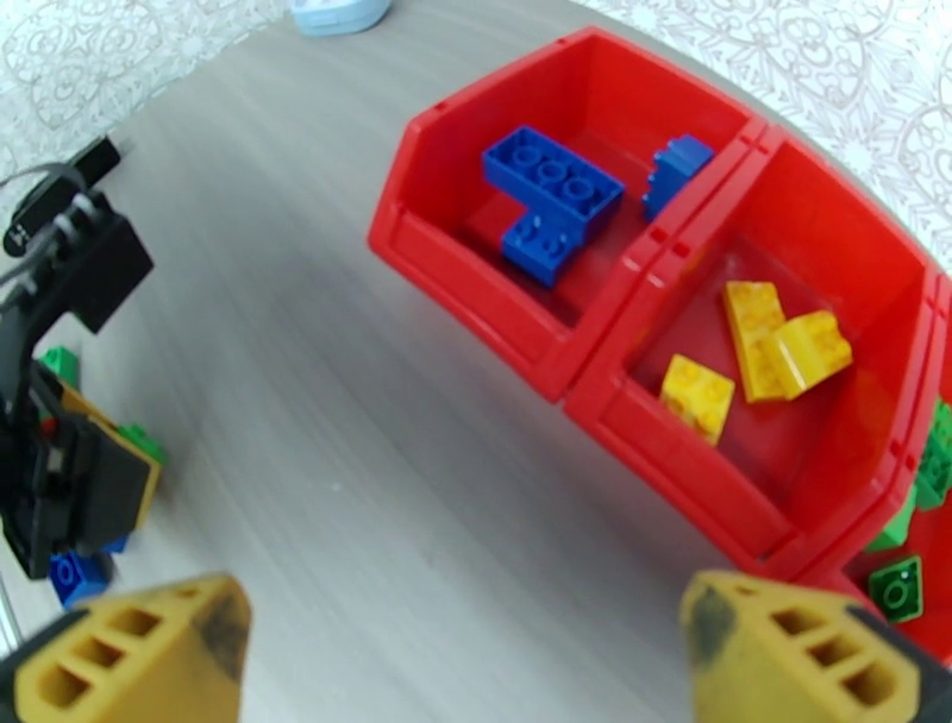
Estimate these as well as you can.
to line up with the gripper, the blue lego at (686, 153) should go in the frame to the left.
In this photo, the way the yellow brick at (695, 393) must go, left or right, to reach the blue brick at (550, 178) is left.
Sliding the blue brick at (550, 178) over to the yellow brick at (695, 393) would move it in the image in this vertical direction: down.
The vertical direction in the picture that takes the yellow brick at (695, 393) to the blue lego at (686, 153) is up.
